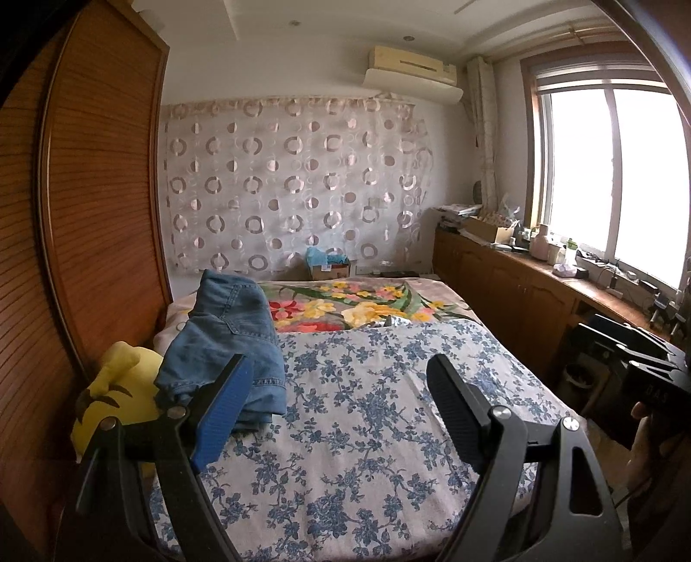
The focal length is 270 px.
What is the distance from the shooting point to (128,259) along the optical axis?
2.601ft

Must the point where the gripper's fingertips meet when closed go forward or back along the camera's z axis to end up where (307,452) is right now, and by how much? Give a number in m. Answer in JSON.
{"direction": "forward", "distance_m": 0.173}

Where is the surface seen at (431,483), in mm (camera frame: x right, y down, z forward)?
(112, 233, 253)

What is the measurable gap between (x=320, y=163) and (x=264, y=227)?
676 millimetres

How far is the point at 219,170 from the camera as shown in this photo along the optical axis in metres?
1.773

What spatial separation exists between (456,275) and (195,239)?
2186mm

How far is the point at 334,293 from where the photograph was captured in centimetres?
143.5

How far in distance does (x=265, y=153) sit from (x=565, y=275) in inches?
88.45

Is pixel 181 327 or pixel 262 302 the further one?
pixel 181 327

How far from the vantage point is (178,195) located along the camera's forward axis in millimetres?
1755

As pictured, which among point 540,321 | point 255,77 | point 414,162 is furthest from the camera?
point 414,162

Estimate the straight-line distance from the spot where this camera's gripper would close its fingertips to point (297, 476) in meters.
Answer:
0.239

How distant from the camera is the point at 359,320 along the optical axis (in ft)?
3.840

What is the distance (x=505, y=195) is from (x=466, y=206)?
1.294 ft

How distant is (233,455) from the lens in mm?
287

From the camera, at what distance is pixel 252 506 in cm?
22.2

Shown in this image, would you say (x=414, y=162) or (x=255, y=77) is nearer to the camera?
(x=255, y=77)

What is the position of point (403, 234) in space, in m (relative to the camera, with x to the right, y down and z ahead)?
(0.557, -0.511, 2.291)

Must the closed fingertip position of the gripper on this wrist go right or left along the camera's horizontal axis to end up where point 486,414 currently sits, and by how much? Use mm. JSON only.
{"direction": "right", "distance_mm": 49}

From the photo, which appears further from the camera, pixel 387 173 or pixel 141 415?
pixel 387 173

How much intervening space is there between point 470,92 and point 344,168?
1.452 metres

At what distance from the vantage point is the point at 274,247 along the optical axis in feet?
6.926

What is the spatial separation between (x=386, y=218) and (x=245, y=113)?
1483 millimetres

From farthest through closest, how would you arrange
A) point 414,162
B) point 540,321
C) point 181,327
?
point 414,162 > point 540,321 > point 181,327

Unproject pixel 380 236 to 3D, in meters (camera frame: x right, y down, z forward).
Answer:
(0.349, -0.486, 2.260)

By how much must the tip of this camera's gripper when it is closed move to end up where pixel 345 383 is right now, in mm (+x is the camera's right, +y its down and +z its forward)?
(10, 119, 306)

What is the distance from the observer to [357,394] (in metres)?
0.410
